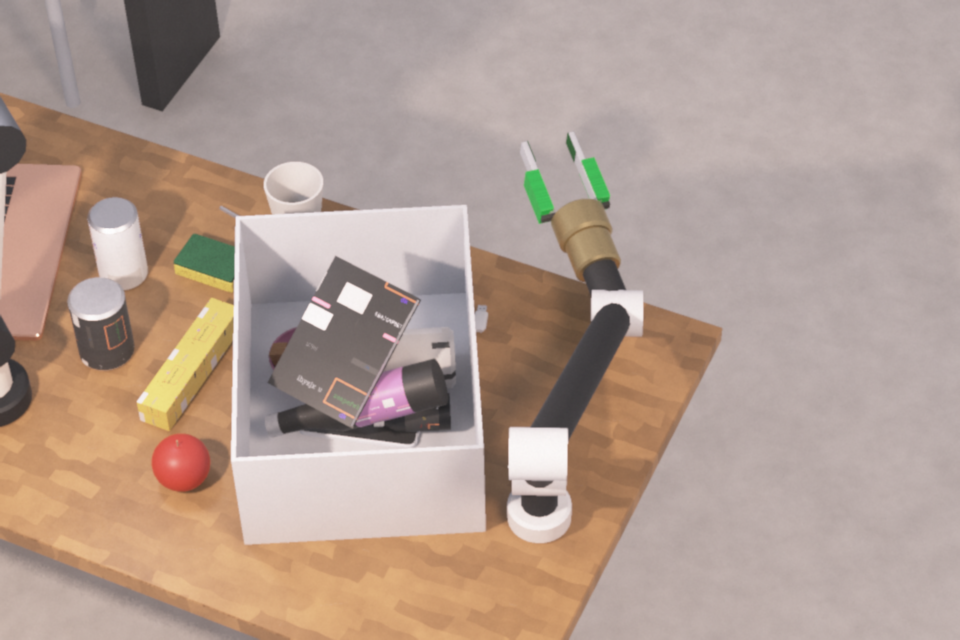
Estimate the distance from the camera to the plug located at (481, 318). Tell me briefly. 3.15 m, roughly.
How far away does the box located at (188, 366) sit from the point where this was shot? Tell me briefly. Approximately 3.06 m.
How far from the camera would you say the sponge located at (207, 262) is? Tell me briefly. Looks like 3.20 m.
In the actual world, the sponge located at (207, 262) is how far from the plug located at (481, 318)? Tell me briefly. Around 0.38 m, point to point.
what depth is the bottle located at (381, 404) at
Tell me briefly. About 2.94 m from the camera.
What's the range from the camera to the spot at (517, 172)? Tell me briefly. 4.36 m from the camera.
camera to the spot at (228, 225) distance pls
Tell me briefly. 3.28 m, roughly.
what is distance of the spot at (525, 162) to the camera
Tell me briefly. That's 3.18 m.
